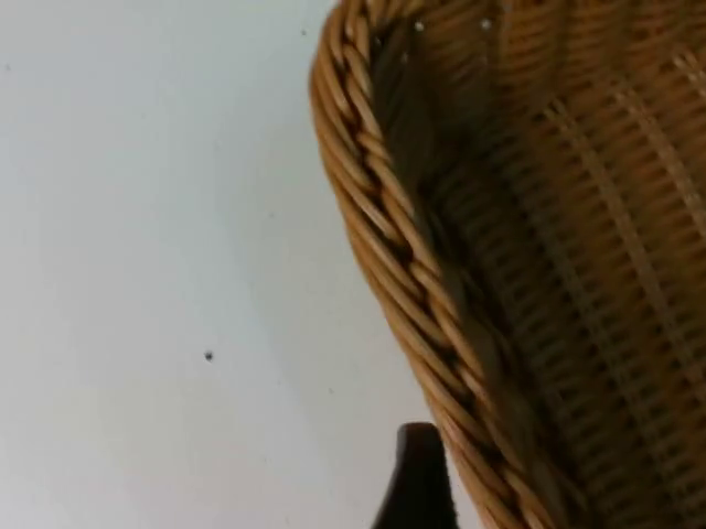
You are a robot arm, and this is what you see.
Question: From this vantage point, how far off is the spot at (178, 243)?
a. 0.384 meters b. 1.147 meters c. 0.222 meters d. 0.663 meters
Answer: c

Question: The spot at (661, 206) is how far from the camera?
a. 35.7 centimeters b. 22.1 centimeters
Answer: b

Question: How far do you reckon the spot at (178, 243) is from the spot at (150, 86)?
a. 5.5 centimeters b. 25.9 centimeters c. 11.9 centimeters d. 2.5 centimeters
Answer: a

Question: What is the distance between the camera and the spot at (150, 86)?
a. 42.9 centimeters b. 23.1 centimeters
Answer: b

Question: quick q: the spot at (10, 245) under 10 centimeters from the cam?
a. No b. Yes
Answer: a

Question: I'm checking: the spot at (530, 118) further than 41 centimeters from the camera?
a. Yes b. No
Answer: b

